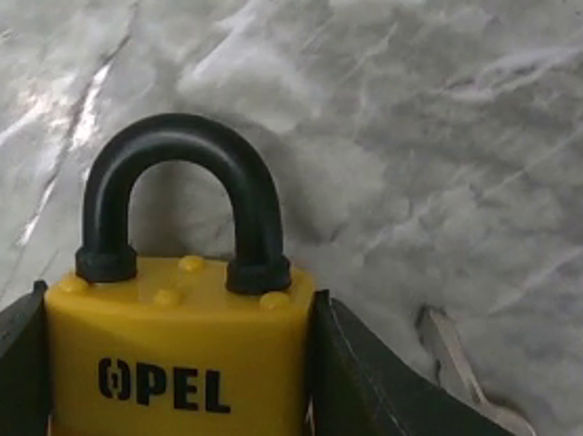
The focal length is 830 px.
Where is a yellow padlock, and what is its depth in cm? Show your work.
Position in the image: (179, 372)
Edges: (47, 312), (309, 312)
Size in pixels = 309 − 47 = 262 px
Actual size ≈ 4.2 cm
Distance from the camera = focal length × actual size / size in pixels = 830 × 4.2 / 262 = 13.3 cm
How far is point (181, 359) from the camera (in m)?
0.129
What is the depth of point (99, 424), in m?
0.134
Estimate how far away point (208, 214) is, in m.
0.156
